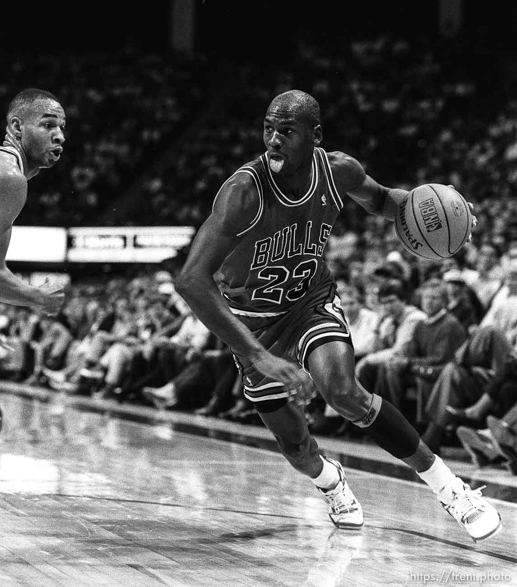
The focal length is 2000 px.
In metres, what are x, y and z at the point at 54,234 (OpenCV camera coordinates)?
(-4.08, -1.18, 40.06)

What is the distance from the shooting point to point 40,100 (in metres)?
8.34

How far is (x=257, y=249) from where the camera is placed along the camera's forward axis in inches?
326

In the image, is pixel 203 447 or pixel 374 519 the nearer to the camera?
pixel 374 519

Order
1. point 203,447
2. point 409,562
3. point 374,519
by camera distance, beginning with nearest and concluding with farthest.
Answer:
point 409,562, point 374,519, point 203,447

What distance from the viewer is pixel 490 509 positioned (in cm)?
791

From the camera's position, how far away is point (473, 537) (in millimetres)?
7805

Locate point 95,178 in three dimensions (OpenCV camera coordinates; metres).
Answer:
(-3.63, -2.55, 44.44)

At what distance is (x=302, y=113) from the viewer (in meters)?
8.09

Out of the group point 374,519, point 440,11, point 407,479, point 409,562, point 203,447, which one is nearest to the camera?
point 409,562

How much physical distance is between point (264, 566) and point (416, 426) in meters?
8.28

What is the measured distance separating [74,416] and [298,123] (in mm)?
12100

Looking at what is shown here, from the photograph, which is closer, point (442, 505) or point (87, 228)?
point (442, 505)

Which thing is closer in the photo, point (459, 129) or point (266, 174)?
point (266, 174)

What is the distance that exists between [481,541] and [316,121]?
6.01 feet

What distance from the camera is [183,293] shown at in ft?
24.6

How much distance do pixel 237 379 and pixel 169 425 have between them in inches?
43.4

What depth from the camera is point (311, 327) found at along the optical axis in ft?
27.5

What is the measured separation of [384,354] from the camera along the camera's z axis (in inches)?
619

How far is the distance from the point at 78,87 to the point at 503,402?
35052 millimetres

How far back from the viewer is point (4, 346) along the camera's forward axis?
8641 millimetres

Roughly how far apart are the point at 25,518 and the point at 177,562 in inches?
67.2

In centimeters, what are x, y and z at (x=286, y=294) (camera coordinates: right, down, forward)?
(12, 0, 852)
